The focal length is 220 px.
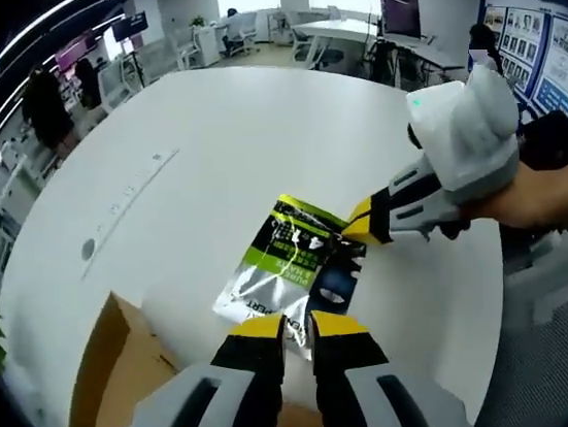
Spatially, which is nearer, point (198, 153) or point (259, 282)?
point (259, 282)

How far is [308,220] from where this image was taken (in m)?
0.25

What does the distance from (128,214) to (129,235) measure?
0.04m

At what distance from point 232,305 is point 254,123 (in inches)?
12.50

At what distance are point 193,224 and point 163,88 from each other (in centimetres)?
68.3

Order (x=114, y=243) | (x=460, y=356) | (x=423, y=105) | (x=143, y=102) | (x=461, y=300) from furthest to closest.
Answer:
1. (x=143, y=102)
2. (x=114, y=243)
3. (x=461, y=300)
4. (x=460, y=356)
5. (x=423, y=105)

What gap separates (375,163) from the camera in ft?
0.99

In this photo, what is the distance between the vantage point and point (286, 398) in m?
0.15

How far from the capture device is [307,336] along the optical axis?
0.590ft

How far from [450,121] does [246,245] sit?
0.22 meters

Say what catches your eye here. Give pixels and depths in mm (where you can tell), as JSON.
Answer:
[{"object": "soft foil packet", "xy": [290, 265], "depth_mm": 221}, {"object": "brown shoe box", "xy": [117, 373]}, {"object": "round white table", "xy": [230, 136], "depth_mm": 363}, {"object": "small disc", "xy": [88, 249]}]

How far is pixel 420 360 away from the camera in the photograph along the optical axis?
14.9cm

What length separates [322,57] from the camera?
1.76 m

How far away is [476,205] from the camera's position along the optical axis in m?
0.11

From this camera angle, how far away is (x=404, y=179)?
7.21 inches

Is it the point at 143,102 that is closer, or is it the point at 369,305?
the point at 369,305

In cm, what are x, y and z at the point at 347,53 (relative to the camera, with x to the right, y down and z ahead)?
(66.6, -177.6, 185.3)

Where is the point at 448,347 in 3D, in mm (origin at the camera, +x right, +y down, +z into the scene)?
(172, 143, 148)
